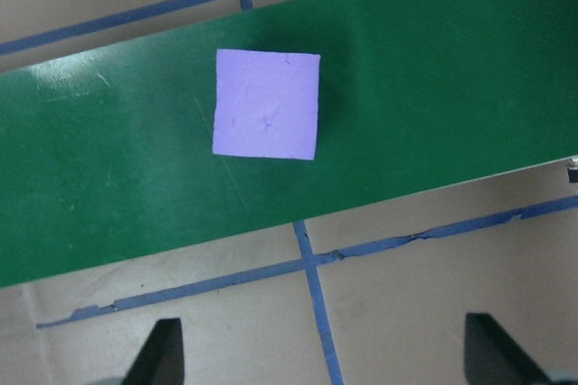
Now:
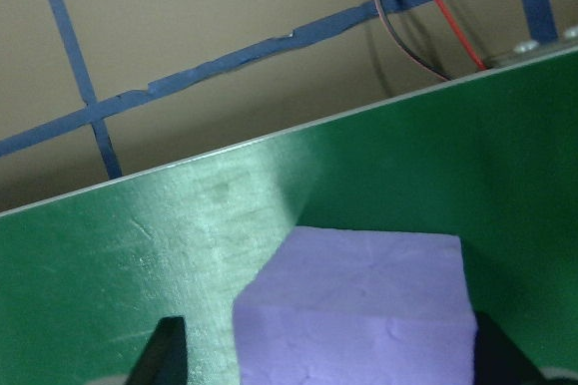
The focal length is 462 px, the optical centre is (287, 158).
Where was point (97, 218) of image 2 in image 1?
[308, 13]
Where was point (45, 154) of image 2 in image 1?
[193, 16]
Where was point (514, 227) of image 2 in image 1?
[550, 12]
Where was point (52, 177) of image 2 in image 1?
hidden
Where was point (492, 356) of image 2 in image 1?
on the gripper
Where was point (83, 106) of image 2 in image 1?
out of view
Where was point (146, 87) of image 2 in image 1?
out of view
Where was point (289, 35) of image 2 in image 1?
out of view
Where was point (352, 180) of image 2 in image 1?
out of view
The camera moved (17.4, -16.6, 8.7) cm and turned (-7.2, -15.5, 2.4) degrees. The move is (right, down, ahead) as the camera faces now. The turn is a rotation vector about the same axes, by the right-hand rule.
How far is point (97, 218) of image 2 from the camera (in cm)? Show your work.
Match in image 1: (308, 13)
Lens distortion: small
Without the rotation = (308, 13) rotated by (7.2, 15.5, -2.4) degrees = (434, -67)
Disparity in x = 434 - 97 = 337 px
Pixels from centre = 434 - 287 = 147 px
Depth = (focal length * move right - pixels from centre * move ahead) / disparity = (462 * 17.4 - 147 * 8.7) / 337 = (8038.8 - 1278.9) / 337 = 6759.9 / 337 = 20.1 cm
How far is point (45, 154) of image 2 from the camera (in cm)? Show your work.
Match in image 1: (193, 16)
Lens distortion: small
Without the rotation = (193, 16) rotated by (7.2, 15.5, -2.4) degrees = (311, -45)
Disparity in x = 311 - 45 = 266 px
Pixels from centre = 311 - 287 = 24 px
Depth = (focal length * move right - pixels from centre * move ahead) / disparity = (462 * 17.4 - 24 * 8.7) / 266 = (8038.8 - 208.8) / 266 = 7830 / 266 = 29.4 cm
